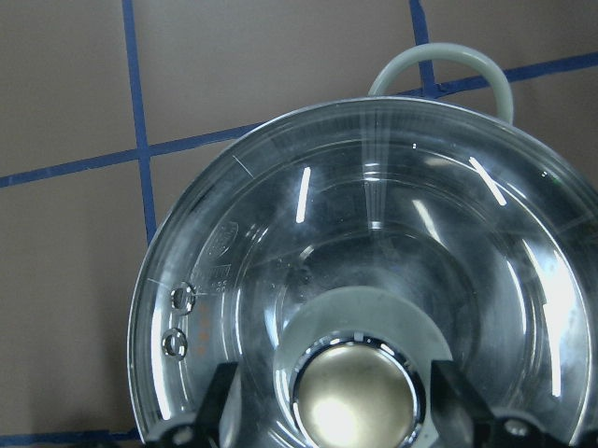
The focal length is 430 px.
<question>how far away is the point at x=316, y=364 from the camera in this shot
Measure in millimetres.</question>
<answer>148</answer>
<question>What's farther from the viewpoint: the point at x=448, y=119 or the point at x=272, y=299?</question>
<answer>point at x=272, y=299</answer>
<question>Depth reading at the point at x=121, y=429 in millimetres?</question>
<answer>365</answer>
<question>Based on this photo, what's the distance between the point at x=377, y=255 and the point at x=374, y=347 in millimetres?</question>
<answer>135</answer>
<question>Kindly provide the distance between the point at x=272, y=299 and the point at x=448, y=119. Measure in millimetres.</question>
<answer>141</answer>
<question>Which of the point at x=98, y=133 and the point at x=374, y=347 is the camera farther from?</question>
<answer>point at x=98, y=133</answer>
<question>What's the camera depth reading for the point at x=377, y=255 in millimetres?</question>
<answer>277</answer>
